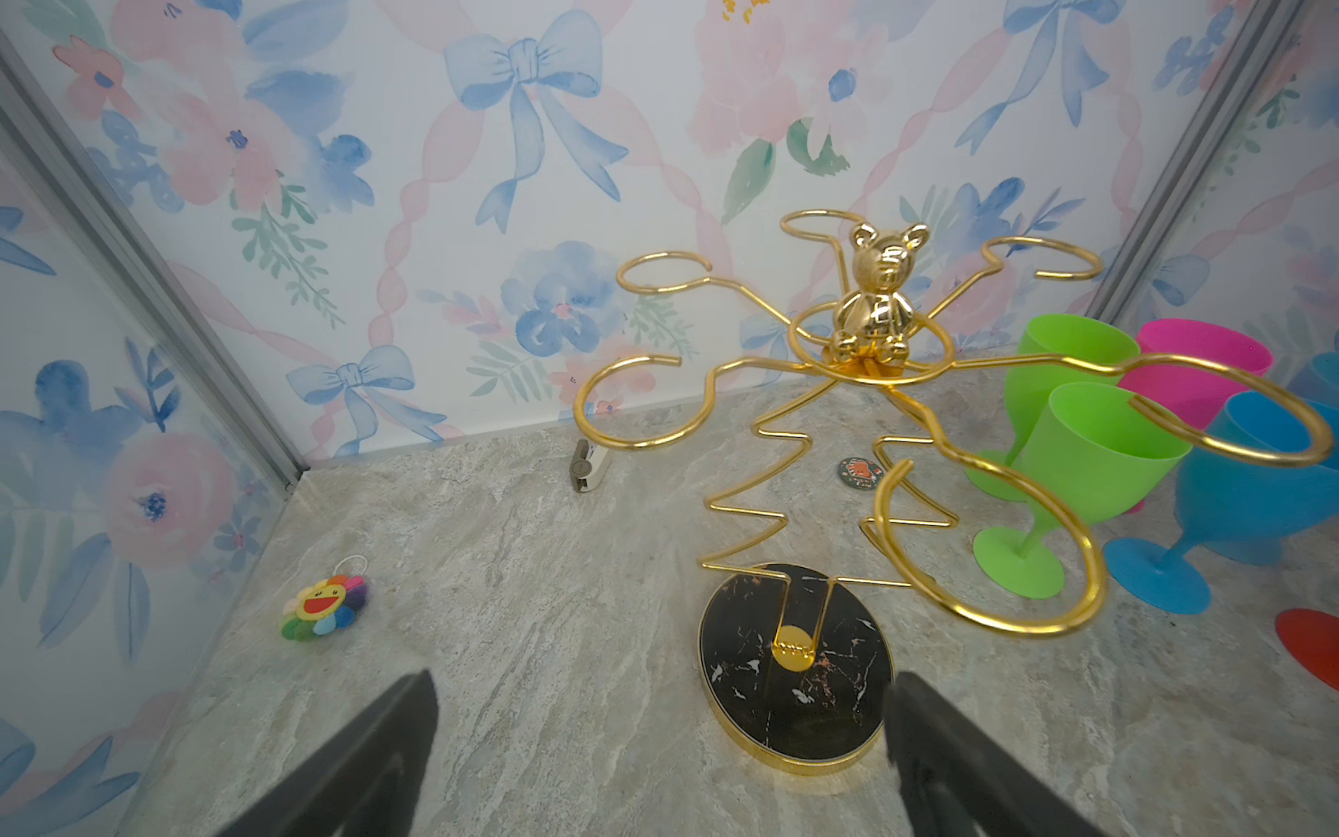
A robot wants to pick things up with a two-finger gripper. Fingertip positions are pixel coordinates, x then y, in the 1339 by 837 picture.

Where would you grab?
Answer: [[322, 654], [342, 571]]

